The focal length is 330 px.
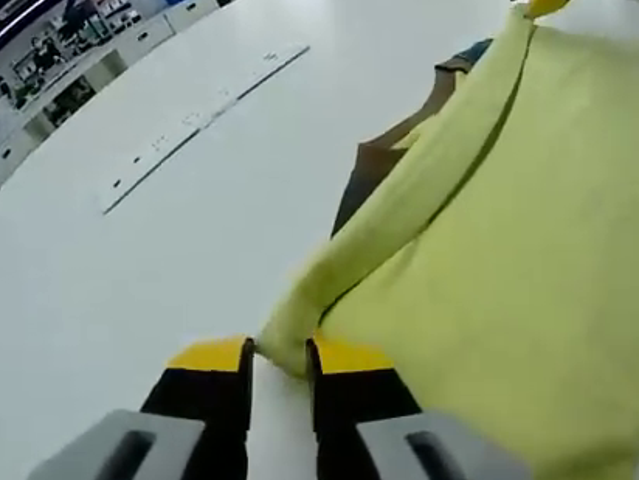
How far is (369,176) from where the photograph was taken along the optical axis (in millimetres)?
188

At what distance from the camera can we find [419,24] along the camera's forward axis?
0.297 meters

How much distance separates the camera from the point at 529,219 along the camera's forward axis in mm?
137

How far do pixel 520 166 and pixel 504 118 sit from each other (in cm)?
4.1

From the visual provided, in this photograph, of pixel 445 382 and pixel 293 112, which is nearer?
pixel 445 382

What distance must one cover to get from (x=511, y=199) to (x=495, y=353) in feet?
0.256

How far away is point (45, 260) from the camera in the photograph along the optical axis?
0.253 metres

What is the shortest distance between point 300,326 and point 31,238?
0.383 m

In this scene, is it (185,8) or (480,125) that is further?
(185,8)

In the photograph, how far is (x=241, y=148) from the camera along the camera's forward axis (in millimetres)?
249

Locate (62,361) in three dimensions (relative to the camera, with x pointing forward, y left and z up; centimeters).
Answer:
(17.2, 18.0, -9.6)

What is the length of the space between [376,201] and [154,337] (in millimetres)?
144

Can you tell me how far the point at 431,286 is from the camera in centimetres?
13.6

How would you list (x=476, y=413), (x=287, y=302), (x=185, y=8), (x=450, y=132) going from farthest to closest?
(x=185, y=8) → (x=450, y=132) → (x=287, y=302) → (x=476, y=413)

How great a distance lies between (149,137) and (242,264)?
9.42 inches

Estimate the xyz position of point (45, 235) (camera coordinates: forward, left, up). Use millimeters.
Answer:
(282, 313, -5)

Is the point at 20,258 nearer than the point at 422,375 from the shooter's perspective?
No

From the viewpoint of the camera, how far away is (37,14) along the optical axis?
2.825 m

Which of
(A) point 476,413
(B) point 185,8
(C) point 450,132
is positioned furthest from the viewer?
(B) point 185,8

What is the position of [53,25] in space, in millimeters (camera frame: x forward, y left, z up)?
(3122, 4272, 3417)

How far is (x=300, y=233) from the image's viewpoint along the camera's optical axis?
182 millimetres

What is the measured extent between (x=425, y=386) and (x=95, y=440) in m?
0.109

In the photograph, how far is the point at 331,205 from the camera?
7.37 inches
